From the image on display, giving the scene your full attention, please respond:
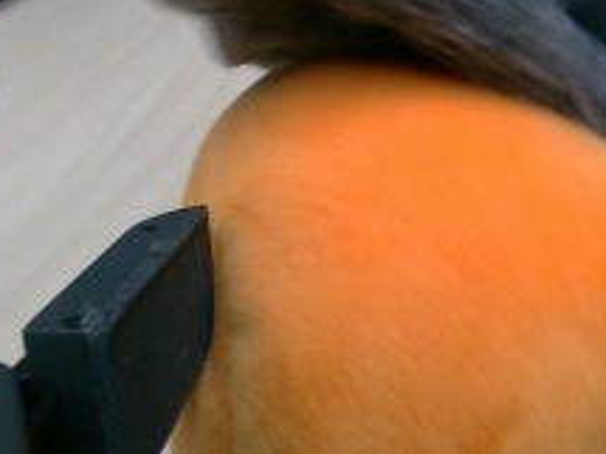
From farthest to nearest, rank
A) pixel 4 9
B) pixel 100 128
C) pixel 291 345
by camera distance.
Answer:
pixel 4 9, pixel 100 128, pixel 291 345

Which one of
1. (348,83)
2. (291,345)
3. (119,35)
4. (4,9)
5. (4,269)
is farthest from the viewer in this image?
(4,9)

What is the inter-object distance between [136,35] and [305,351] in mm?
407

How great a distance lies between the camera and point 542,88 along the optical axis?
0.333ft

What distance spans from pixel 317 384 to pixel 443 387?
18 mm

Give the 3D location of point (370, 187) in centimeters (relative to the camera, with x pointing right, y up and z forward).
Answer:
(1.1, 0.6, 9.9)

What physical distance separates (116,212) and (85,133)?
8.2cm

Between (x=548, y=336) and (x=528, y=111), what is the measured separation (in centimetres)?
3.9

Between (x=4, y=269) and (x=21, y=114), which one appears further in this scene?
(x=21, y=114)

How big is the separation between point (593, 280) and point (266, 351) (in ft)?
0.169

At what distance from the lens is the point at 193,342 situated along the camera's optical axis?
8.9 cm

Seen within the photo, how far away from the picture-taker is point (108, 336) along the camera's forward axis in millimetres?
67

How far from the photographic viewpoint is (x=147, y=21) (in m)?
0.461

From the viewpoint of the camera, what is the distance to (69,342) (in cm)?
6.6

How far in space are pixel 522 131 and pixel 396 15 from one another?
29 millimetres

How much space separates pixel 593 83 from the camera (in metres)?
0.102

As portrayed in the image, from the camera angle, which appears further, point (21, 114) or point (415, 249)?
point (21, 114)

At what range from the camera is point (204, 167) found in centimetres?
10.9

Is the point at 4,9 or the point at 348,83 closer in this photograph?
the point at 348,83

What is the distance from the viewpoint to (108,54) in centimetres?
42.7

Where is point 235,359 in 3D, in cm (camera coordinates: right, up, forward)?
(-0.9, -1.9, 8.9)

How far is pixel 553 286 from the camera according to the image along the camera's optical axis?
0.091 metres

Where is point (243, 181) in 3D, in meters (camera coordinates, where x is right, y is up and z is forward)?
(-0.009, 0.007, 0.097)
